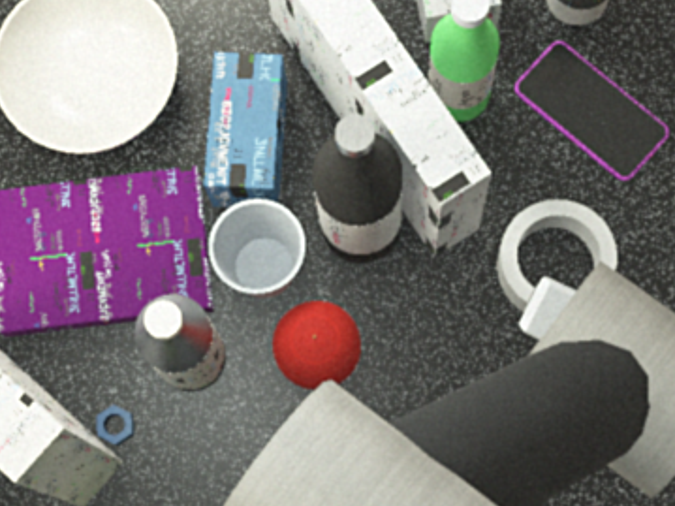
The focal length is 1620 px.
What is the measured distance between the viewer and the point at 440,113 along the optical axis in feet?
4.46

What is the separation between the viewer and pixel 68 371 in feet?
5.01

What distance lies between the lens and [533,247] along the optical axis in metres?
1.54

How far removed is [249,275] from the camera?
1.54 metres

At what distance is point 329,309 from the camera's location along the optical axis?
1.47 meters
